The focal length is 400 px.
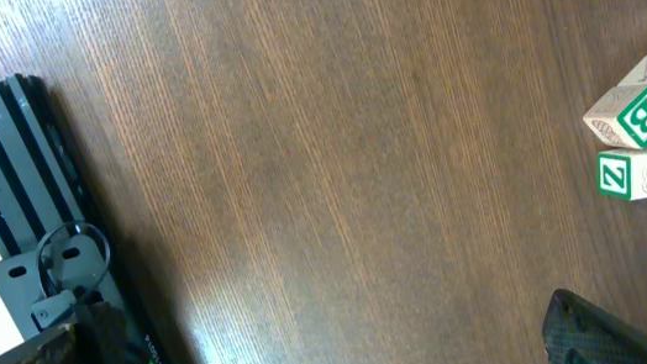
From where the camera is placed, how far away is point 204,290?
285 millimetres

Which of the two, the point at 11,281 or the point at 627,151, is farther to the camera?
the point at 627,151

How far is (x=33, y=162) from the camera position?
0.23 m

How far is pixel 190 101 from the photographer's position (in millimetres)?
261

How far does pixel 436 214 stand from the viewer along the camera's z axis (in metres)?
0.29

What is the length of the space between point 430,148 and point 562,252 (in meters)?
0.13

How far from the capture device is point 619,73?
277 mm

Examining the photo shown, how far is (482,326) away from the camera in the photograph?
1.000 feet

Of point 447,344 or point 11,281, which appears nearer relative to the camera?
point 11,281

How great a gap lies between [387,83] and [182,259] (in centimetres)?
18.6

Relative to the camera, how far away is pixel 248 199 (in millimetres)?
275

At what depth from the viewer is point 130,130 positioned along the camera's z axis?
0.26 metres

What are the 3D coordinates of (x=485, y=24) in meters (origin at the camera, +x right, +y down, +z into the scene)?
(0.108, -0.105, 0.265)

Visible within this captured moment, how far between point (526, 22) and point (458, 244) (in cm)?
15.9

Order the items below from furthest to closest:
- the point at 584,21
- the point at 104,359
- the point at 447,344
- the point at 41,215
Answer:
the point at 447,344
the point at 584,21
the point at 41,215
the point at 104,359

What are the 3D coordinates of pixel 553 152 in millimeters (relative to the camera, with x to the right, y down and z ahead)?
(164, -21, 284)

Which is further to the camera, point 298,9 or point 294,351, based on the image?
point 294,351

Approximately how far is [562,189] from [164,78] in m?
0.29

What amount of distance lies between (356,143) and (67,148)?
0.617 feet

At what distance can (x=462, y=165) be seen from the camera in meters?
0.28

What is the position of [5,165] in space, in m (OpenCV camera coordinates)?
(-0.188, -0.009, 0.234)

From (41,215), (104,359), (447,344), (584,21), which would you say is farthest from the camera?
(447,344)

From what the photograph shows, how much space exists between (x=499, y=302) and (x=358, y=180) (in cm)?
14.5
